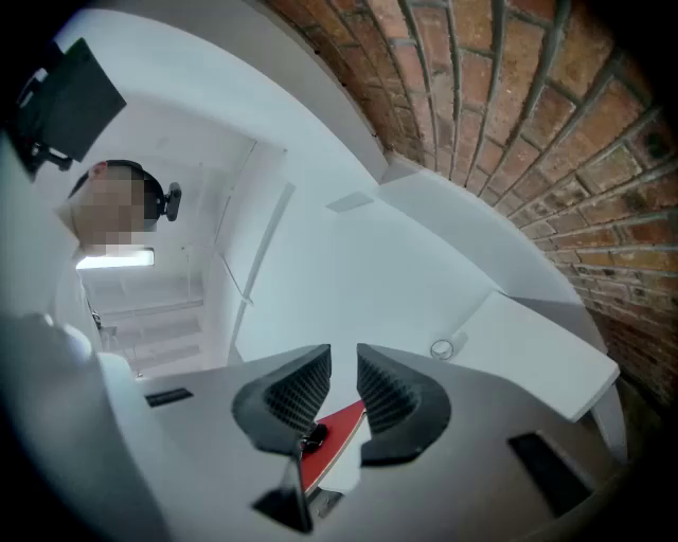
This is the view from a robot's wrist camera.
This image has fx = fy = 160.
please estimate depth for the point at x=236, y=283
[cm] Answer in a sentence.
The point at x=236, y=283 is at a depth of 167.3 cm.
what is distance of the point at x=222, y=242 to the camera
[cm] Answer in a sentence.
Seen from the camera, the point at x=222, y=242 lies at a depth of 183.0 cm.
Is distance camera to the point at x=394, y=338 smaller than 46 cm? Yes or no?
No.
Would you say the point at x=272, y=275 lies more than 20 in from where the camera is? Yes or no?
Yes.
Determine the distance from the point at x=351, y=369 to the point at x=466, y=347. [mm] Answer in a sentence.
The vector from the point at x=351, y=369 to the point at x=466, y=347 has a length of 778 mm.
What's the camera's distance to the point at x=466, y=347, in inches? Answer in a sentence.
The point at x=466, y=347 is at a depth of 18.8 in.
